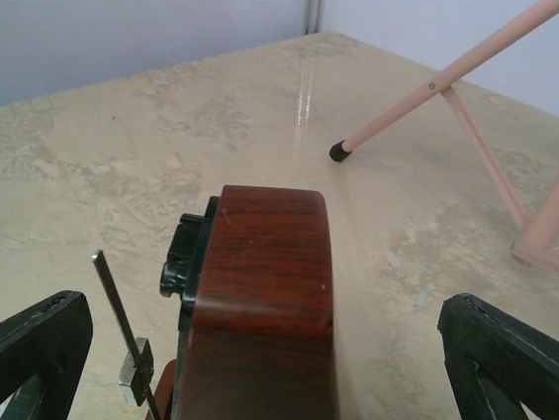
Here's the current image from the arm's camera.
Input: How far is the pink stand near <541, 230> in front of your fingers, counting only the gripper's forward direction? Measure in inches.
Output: The pink stand near <541, 230>: 6.2 inches.
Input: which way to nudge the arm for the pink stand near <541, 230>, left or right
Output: Looks like right.
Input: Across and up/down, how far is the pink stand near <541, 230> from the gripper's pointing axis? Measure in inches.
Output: Go 7.6 inches right and 3.0 inches down.
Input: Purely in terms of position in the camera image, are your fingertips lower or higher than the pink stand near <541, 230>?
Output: The fingertips are lower in the camera image.
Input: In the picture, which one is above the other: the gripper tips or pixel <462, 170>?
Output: In the picture, pixel <462, 170> is above the gripper tips.
